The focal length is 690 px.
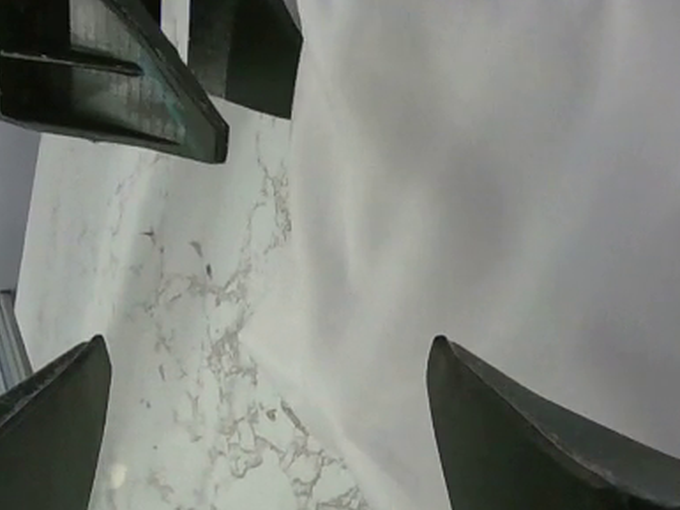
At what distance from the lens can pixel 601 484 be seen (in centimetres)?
7.7

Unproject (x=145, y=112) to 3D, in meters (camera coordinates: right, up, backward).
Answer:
(-0.062, 0.046, -0.216)

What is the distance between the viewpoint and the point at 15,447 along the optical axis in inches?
3.60

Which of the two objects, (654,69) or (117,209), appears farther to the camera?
(117,209)

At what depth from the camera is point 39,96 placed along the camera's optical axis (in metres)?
0.23

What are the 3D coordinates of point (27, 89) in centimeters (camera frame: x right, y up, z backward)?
(-10.7, 5.7, -22.7)

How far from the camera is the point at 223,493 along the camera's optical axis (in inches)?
14.32

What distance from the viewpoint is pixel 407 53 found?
181 millimetres

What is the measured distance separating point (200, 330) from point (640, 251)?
0.27 metres

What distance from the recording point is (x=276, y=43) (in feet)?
0.88

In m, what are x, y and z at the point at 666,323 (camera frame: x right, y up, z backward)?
(0.076, -0.016, -0.169)

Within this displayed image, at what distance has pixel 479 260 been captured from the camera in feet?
0.59

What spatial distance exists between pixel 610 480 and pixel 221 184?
31.0 cm

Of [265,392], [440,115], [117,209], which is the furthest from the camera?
[117,209]

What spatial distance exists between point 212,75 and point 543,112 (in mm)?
158

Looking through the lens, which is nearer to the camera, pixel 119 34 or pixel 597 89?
pixel 597 89

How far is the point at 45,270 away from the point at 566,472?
0.64m

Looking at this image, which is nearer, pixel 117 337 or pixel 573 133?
pixel 573 133

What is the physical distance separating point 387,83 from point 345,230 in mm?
42

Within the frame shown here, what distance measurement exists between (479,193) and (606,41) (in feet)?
0.15

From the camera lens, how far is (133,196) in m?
0.46

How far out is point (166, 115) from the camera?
0.699ft

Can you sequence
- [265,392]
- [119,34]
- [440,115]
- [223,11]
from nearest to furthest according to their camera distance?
[440,115] < [119,34] < [223,11] < [265,392]
